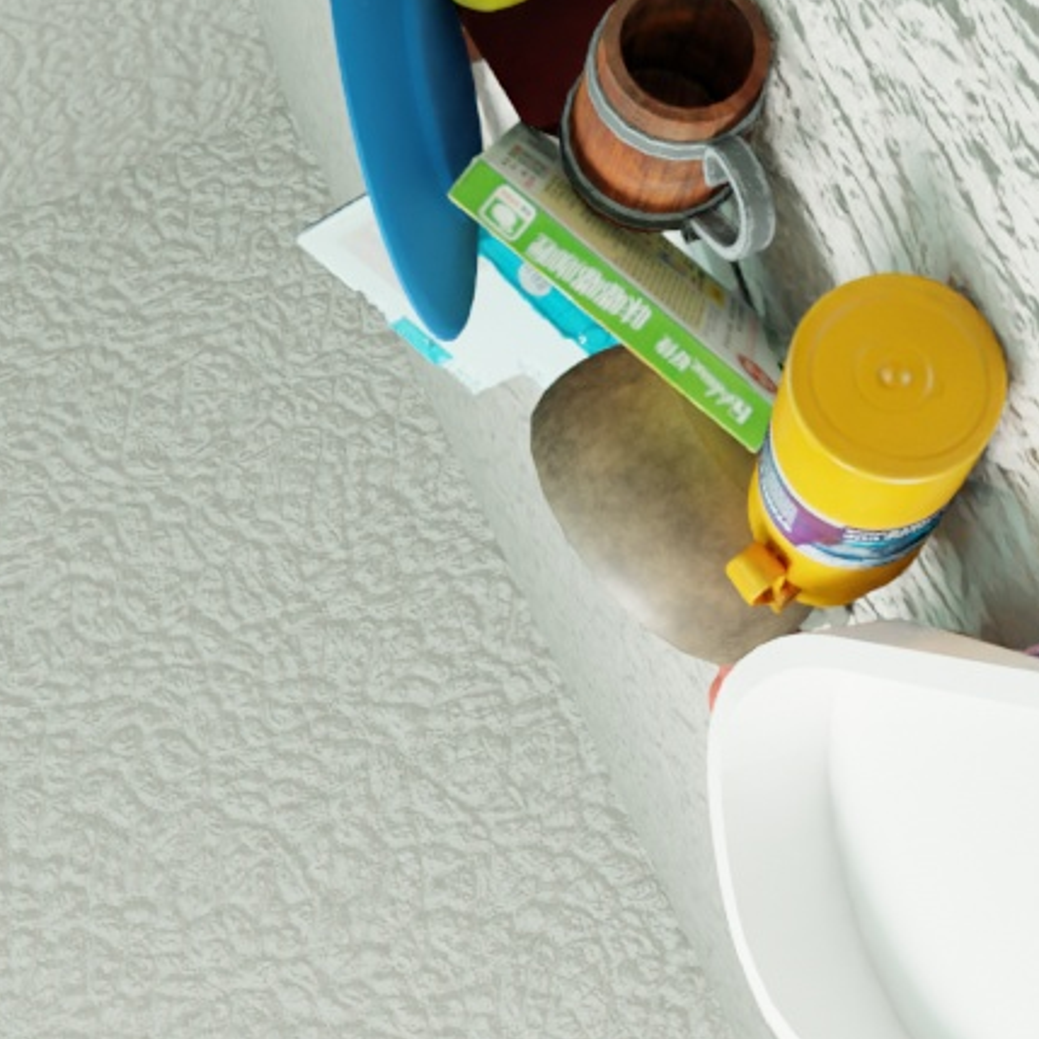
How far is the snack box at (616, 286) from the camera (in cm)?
97.5
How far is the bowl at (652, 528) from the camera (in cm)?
103.0
